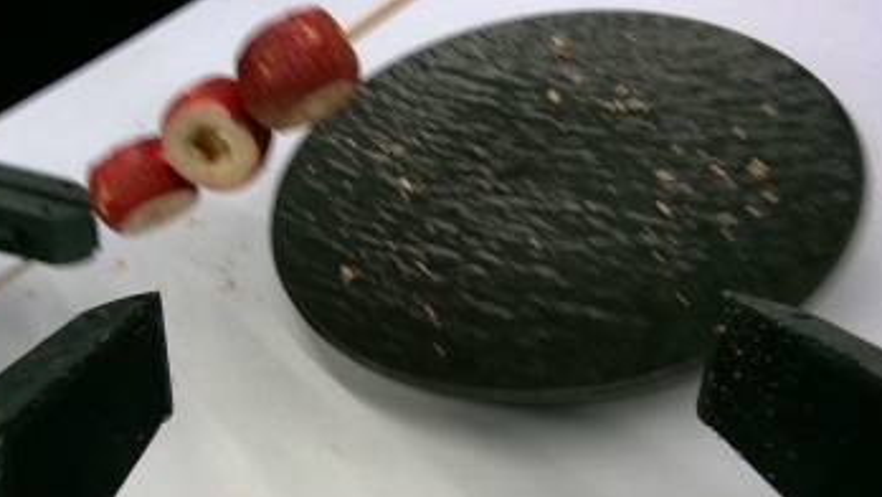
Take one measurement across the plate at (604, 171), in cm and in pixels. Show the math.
Physical size ≈ 19.7 cm
Edges: (288, 289), (848, 117)
Apparent size = √((848 - 288)² + (289 - 117)²) = 586 px
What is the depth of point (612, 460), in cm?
15.4
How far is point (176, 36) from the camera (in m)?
0.465
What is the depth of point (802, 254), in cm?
15.5
